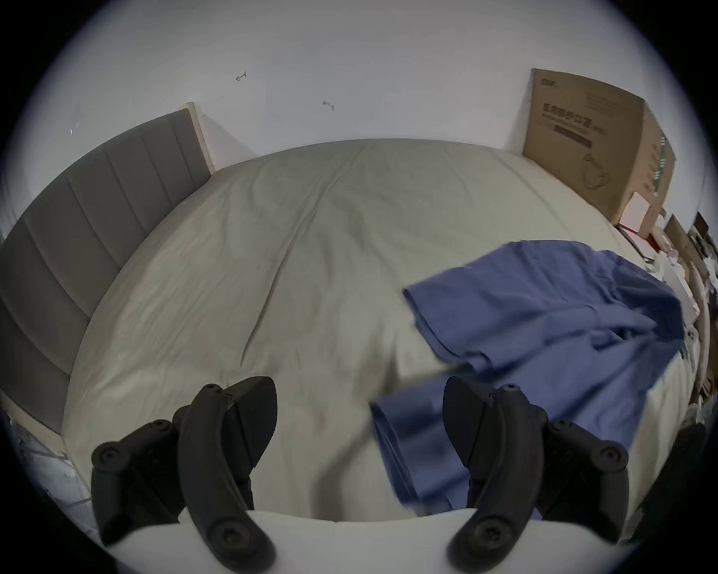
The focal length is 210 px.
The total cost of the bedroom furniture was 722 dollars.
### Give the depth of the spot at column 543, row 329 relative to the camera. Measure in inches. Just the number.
6.1

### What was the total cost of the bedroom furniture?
The total cost of the bedroom furniture was 722 dollars.

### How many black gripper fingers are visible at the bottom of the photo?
Two gripper fingers.

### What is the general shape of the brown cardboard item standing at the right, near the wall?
It is shaped like a rectangular box.

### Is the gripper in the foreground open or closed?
The gripper is open.

